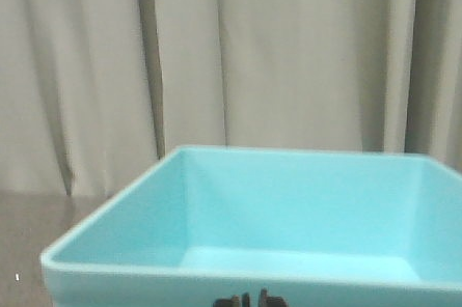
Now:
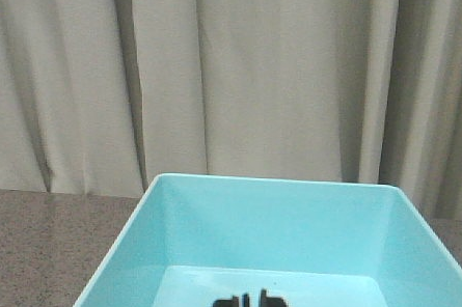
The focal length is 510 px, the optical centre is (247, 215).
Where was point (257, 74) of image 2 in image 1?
[278, 65]
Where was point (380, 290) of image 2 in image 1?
[412, 268]
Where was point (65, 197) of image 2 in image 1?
[84, 198]
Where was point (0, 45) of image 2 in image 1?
[26, 44]
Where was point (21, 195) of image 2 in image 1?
[40, 196]
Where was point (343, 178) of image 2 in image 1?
hidden
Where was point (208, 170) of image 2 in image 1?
hidden
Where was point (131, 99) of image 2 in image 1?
[152, 96]
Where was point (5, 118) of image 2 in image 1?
[28, 118]
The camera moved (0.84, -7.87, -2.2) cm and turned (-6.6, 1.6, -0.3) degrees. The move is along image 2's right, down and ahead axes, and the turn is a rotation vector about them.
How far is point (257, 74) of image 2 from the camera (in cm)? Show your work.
Match in image 1: (278, 65)
Lens distortion: small
With the camera's turn undone = (278, 65) rotated by (6.6, -1.6, 0.3) degrees = (266, -1)
Shift in y = -1 - 74 = -75 px
Pixels from centre = -1 - 215 = -216 px
Depth = (focal length * move down - pixels from centre * move ahead) / shift = (510 * (-7.87) - (-216) * (-2.2)) / (-75) = (-4013.7 - 475.2) / (-75) = -4488.9 / (-75) = 59.9 cm
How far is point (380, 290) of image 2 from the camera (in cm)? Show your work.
Match in image 1: (412, 268)
Lens distortion: small
With the camera's turn undone = (412, 268) rotated by (6.6, -1.6, 0.3) degrees = (395, 210)
Shift in y = 210 - 290 = -80 px
Pixels from centre = 210 - 215 = -5 px
Depth = (focal length * move down - pixels from centre * move ahead) / shift = (510 * (-7.87) - (-5) * (-2.2)) / (-80) = (-4013.7 - 11) / (-80) = -4024.7 / (-80) = 50.3 cm
